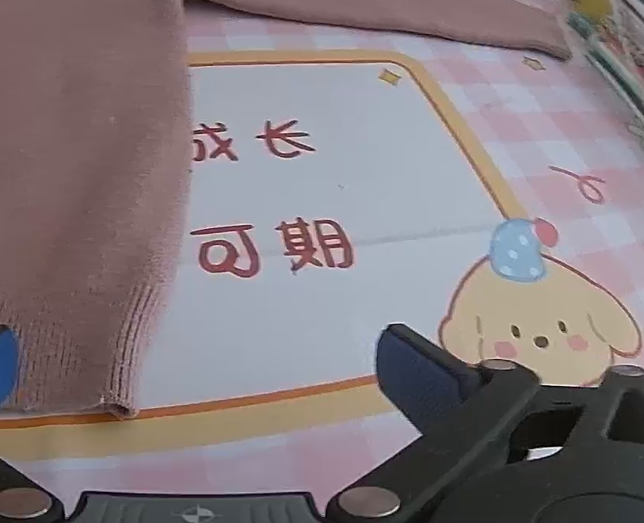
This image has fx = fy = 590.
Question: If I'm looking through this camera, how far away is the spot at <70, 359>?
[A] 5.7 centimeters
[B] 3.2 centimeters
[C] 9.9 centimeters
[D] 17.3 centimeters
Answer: D

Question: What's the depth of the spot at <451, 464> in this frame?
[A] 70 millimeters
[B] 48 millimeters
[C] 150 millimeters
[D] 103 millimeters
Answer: A

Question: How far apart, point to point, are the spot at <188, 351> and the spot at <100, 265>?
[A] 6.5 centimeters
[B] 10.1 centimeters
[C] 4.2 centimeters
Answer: C

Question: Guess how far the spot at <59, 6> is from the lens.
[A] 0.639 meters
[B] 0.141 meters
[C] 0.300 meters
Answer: C

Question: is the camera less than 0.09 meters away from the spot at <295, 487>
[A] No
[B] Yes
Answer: A

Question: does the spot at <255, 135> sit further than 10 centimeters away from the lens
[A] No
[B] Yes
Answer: B

